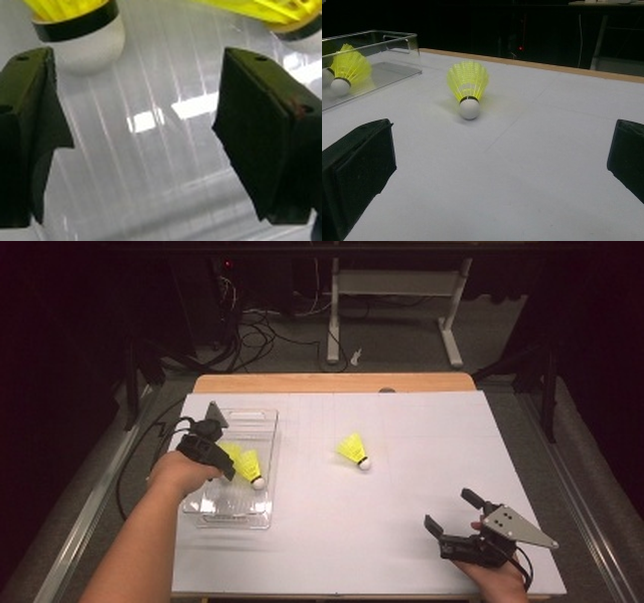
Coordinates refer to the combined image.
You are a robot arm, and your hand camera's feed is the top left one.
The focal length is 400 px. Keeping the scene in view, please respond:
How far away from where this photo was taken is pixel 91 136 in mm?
155

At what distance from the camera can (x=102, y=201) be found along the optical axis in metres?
0.165

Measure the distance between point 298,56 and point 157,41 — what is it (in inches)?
2.34

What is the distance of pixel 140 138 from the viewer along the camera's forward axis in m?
0.161

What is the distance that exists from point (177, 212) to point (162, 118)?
4.4 cm

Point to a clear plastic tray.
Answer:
(142, 188)

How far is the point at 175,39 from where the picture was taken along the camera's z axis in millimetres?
152

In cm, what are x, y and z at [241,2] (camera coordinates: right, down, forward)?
(2.4, -3.6, 12.5)

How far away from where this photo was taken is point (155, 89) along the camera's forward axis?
0.156m

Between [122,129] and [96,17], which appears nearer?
[96,17]

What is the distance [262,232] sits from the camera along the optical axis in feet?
0.624

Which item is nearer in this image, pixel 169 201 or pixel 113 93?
pixel 113 93

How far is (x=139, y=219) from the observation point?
0.564ft

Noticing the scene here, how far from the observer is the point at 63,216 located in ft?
0.533

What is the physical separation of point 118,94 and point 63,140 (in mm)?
37

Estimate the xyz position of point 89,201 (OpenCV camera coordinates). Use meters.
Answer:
(-0.030, 0.033, 0.163)

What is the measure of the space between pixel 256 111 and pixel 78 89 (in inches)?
2.96
